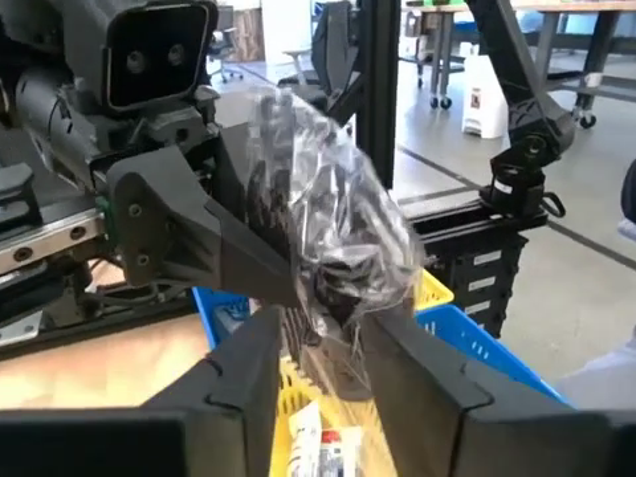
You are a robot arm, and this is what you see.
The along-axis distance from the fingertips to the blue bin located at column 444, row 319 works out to 24.6 centimeters.
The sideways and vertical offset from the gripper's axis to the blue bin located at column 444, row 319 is 13.9 centimeters to the right and 14.3 centimeters down.
